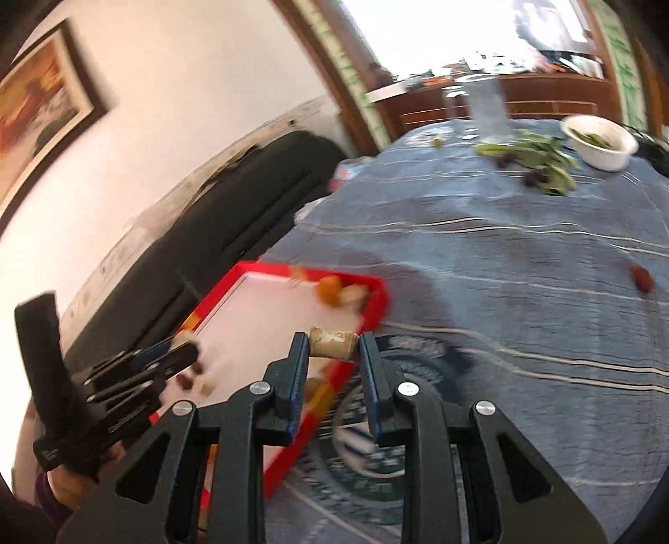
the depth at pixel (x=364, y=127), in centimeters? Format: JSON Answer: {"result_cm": 138.7}
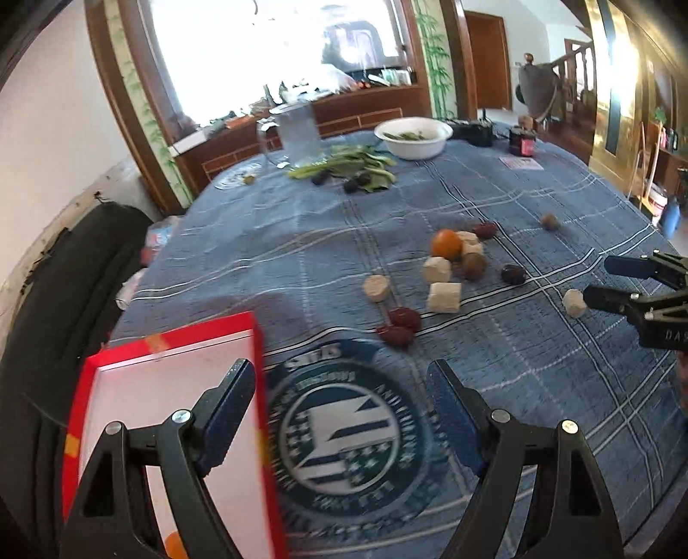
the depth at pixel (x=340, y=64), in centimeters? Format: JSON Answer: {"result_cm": 88.3}
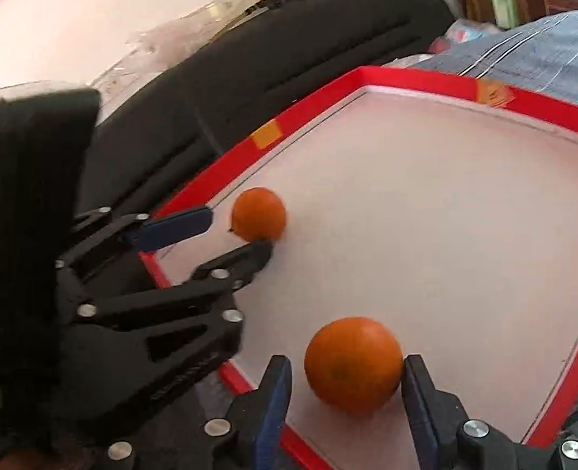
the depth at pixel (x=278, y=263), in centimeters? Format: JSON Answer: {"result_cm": 19.0}
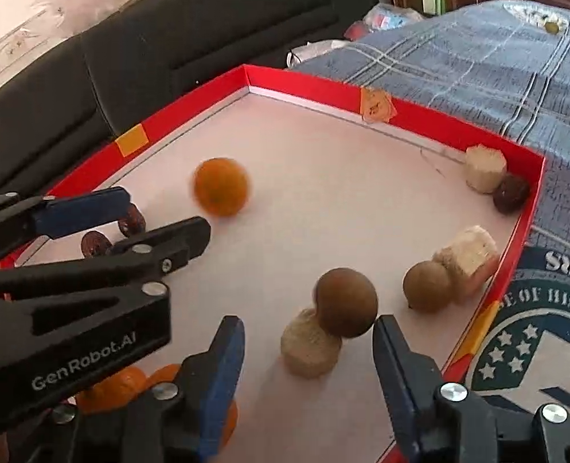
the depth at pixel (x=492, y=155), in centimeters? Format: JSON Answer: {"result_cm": 17.6}
